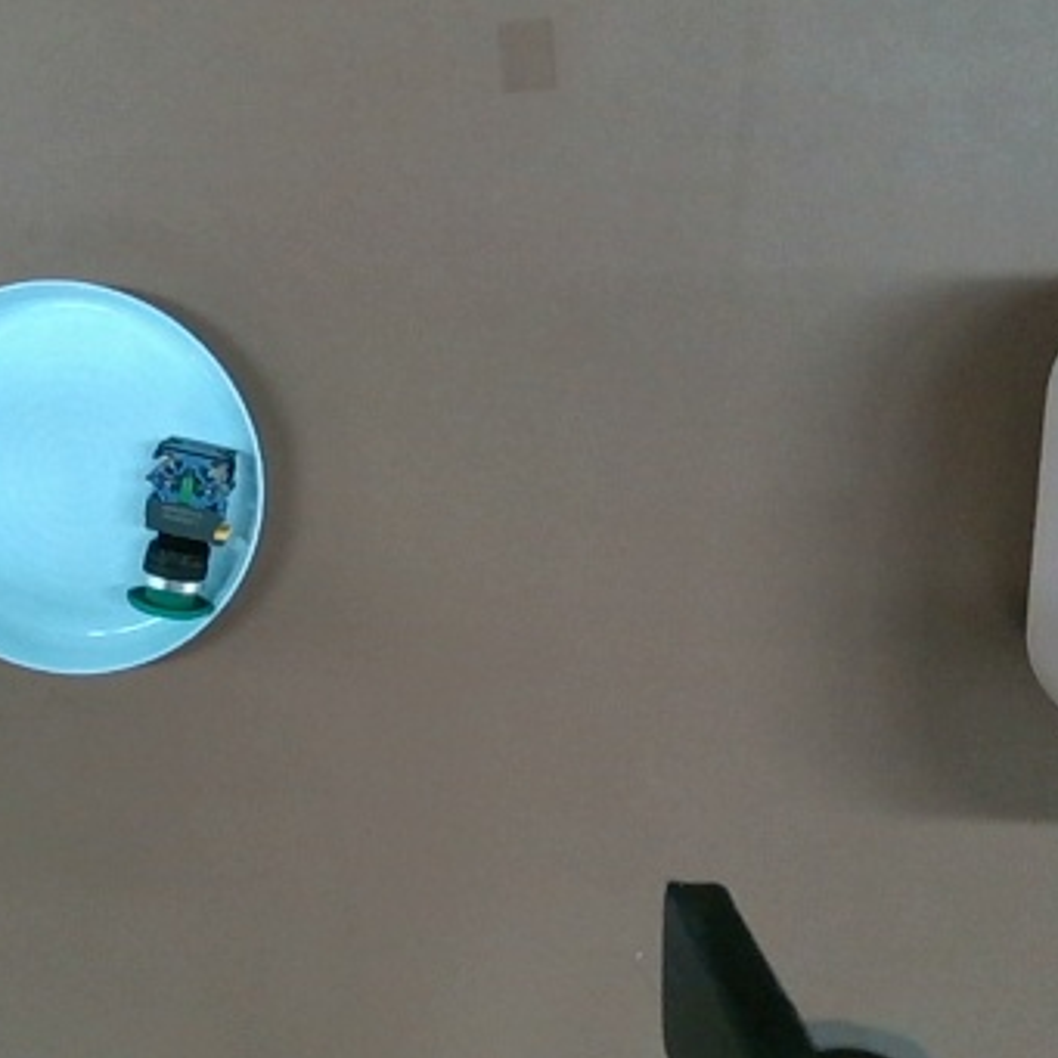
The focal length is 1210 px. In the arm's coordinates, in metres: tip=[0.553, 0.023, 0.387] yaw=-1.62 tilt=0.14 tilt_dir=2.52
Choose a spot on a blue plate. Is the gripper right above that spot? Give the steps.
Blue plate: pixel (26, 411)
Spot straight below the gripper: (434, 412)
Offset right in the image ≈ -0.189 m
Offset up in the image ≈ 0.003 m
Image right, in the arm's axes = (cos(yaw), sin(yaw)) = (cos(-1.62), sin(-1.62)) = (-0.049, -0.999)
Image up, in the arm's axes = (-sin(yaw), cos(yaw)) = (0.999, -0.049)
Move = offset right × image right + offset up × image up = -0.189 × (-0.049, -0.999) + 0.003 × (0.999, -0.049) = (0.012, 0.189) m
Target = tip + move = (0.553, 0.023) + (0.012, 0.189) = (0.565, 0.212) m
Distance to move = √(0.012² + 0.189²) = 0.189 m
Lined up (within 0.02 m)? 0.189 ≥ 0.02, so no
